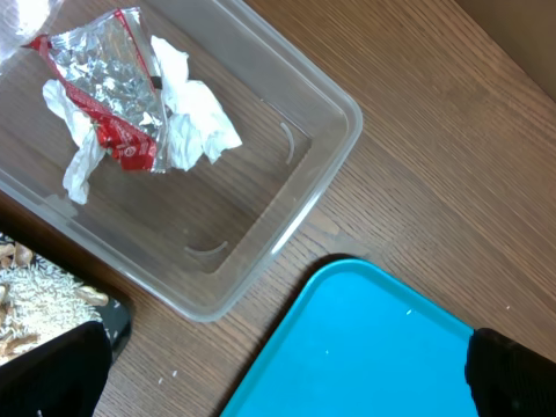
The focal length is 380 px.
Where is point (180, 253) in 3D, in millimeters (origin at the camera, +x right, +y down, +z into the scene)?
(-88, 40, 341)

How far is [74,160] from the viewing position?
0.282 metres

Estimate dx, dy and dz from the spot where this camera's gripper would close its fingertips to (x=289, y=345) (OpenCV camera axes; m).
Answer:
(0.008, 0.095, 0.258)

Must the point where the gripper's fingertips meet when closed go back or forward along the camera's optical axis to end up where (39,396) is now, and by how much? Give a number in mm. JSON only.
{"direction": "back", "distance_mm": 24}

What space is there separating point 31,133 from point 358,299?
1.072 feet

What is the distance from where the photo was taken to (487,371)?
0.278 feet

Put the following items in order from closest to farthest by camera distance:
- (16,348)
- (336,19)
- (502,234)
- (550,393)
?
(550,393), (16,348), (336,19), (502,234)

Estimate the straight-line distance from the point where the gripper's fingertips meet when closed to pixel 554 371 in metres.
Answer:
0.057

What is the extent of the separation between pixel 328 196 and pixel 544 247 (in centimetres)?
24.6

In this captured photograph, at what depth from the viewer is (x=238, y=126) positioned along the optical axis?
34.8 centimetres

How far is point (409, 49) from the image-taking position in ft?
1.214

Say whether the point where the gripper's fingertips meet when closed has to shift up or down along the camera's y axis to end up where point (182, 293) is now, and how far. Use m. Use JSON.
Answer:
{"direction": "down", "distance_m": 0.043}

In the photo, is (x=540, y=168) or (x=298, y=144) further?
(x=540, y=168)

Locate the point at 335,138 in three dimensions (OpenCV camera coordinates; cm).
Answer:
(4.2, -5.2, 27.7)

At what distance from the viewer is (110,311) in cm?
32.5

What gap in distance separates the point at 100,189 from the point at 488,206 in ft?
1.236

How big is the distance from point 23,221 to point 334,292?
0.281 metres

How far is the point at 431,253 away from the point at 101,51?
339mm

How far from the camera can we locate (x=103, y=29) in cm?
27.5

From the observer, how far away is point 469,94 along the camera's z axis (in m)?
0.379

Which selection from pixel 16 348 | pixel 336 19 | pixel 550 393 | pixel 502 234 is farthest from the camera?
pixel 502 234

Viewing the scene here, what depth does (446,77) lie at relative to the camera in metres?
0.376

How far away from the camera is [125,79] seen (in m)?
0.282

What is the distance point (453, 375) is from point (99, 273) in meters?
0.358

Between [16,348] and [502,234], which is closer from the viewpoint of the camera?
[16,348]

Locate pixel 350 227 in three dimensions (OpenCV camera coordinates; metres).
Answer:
(0.070, 0.019, 0.363)

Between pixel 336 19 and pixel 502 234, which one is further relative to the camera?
pixel 502 234
